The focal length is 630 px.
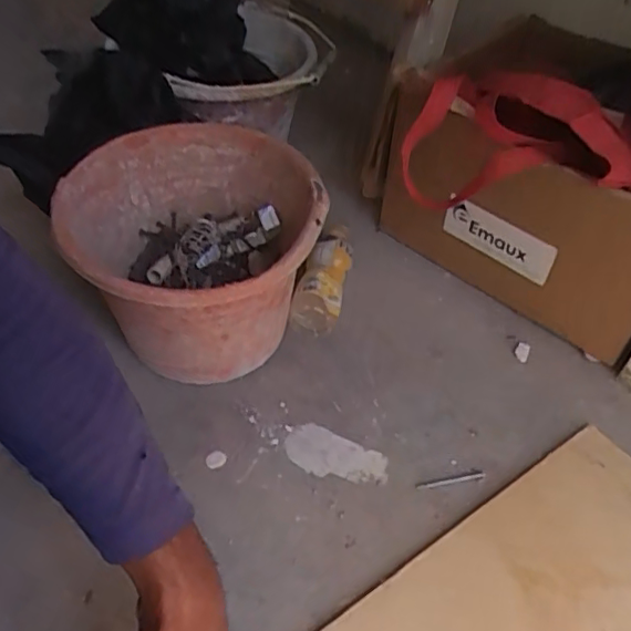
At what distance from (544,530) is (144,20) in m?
0.75

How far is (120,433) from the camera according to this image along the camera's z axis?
14.60 inches

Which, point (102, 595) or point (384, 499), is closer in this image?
point (102, 595)

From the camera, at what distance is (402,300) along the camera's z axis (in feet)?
2.72

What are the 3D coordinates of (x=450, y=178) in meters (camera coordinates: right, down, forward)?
(0.162, -0.165, 0.759)

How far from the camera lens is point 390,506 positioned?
0.63m

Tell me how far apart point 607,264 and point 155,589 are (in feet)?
1.85

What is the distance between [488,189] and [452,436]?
0.28 m

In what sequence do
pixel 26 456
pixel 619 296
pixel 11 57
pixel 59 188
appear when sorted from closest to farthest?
1. pixel 26 456
2. pixel 59 188
3. pixel 619 296
4. pixel 11 57

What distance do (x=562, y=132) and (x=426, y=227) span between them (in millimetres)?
235

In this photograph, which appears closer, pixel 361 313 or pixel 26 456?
pixel 26 456

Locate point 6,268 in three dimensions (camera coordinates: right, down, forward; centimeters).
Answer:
(-17.5, -2.7, 35.5)

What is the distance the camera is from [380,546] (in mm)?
597

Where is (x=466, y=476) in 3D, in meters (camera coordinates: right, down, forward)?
(0.157, 0.167, 0.654)

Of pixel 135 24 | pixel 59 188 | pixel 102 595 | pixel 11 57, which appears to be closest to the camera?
pixel 102 595

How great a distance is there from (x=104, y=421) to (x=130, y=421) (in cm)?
1.5

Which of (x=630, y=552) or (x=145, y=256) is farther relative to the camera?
(x=145, y=256)

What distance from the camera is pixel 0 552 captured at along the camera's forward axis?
574 millimetres

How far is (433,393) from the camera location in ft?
2.39

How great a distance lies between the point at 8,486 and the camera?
0.63 metres

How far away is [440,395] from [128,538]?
444 mm

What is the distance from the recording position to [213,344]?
24.97 inches

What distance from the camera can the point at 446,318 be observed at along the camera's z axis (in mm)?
807
